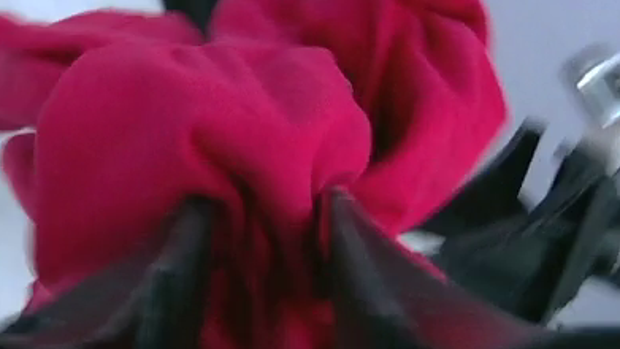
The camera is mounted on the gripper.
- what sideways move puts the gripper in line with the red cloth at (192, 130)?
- 0.014 m left or so.
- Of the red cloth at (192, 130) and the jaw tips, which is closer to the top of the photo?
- The red cloth at (192, 130) is nearer the top of the photo than the jaw tips.
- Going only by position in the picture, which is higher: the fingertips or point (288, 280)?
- The fingertips are higher in the picture.
